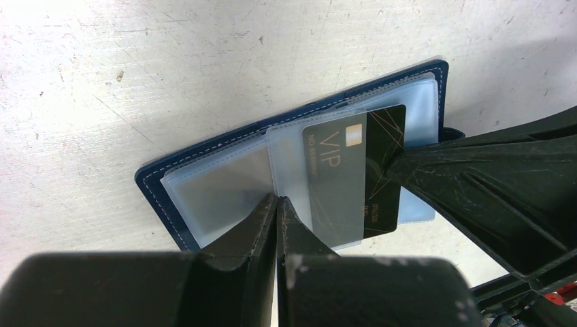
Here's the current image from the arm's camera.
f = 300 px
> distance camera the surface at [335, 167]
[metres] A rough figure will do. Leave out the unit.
0.15
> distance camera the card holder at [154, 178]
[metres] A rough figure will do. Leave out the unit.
0.13
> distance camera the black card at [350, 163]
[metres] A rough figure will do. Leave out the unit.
0.15
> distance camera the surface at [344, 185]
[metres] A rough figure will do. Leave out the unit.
0.16
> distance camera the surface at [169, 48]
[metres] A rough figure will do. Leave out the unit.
0.11
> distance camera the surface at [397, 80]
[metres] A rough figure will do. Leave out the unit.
0.14
